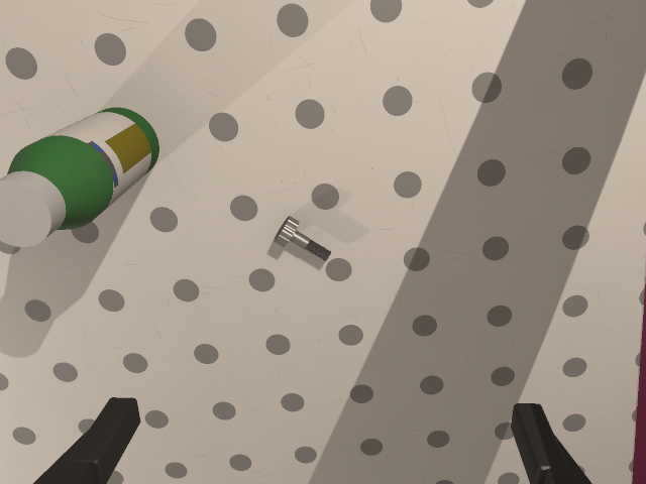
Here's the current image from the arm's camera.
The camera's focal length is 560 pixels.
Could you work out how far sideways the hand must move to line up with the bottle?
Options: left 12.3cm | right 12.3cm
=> left 12.3cm
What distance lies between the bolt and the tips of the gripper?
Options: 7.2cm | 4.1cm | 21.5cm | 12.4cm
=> 21.5cm
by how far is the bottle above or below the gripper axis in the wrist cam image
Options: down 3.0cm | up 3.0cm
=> up 3.0cm
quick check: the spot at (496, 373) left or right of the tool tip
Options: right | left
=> right
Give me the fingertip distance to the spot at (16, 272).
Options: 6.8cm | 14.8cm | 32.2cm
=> 32.2cm
